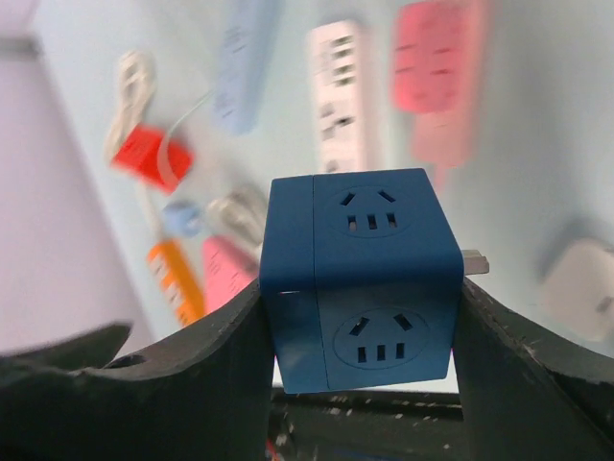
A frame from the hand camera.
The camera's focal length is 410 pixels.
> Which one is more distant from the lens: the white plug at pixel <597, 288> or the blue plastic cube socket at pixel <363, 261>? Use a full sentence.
Of the white plug at pixel <597, 288> and the blue plastic cube socket at pixel <363, 261>, the more distant from the viewpoint is the white plug.
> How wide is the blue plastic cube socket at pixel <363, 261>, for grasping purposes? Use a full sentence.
The blue plastic cube socket at pixel <363, 261> has a width of 57mm.
